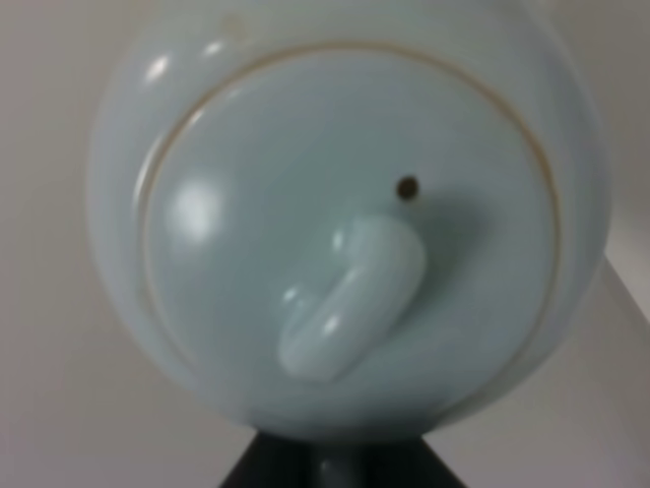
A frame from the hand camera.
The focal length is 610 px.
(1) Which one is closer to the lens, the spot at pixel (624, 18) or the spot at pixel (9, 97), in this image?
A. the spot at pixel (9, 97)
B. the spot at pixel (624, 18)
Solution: B
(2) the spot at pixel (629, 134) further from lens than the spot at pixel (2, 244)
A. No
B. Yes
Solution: A
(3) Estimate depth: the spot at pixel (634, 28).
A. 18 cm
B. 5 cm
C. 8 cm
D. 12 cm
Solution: A
